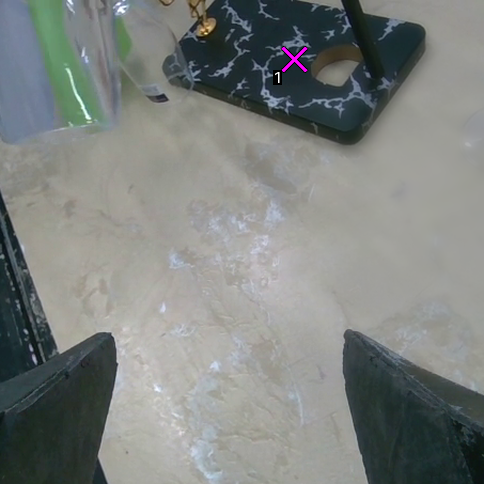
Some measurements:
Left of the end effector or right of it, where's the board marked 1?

For the board marked 1, it's right.

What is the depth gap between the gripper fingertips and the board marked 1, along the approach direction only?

39.2 centimeters forward.

